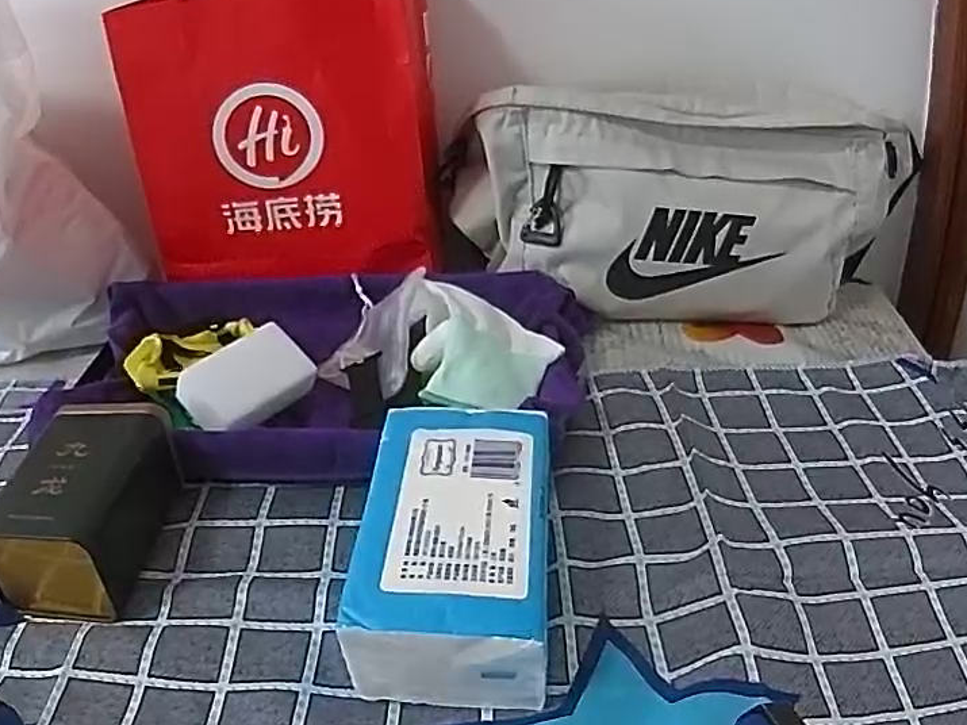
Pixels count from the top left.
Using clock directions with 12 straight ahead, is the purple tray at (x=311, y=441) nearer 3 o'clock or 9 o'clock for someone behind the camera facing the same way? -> 9 o'clock
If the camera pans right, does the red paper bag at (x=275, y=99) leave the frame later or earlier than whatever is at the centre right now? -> earlier
